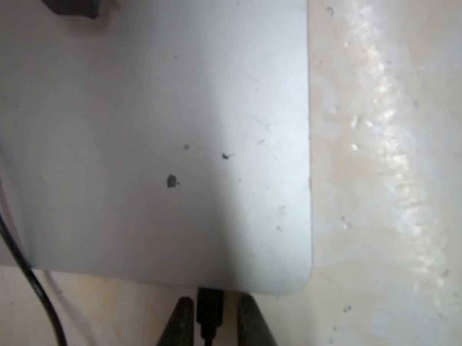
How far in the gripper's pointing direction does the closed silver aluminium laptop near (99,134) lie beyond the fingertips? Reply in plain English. Approx. 2.7 cm.
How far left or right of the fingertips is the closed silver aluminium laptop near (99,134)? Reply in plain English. Probably 4.1 cm to the left.
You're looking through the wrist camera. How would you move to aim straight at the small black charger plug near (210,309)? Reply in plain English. Approximately 0.1 cm to the left and 0.2 cm up.
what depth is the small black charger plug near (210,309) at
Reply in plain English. The small black charger plug near (210,309) sits about 9.3 cm away.
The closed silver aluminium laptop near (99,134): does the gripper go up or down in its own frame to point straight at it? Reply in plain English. In the gripper's own frame, pointing straight at the closed silver aluminium laptop near (99,134) requires the gripper to move up.
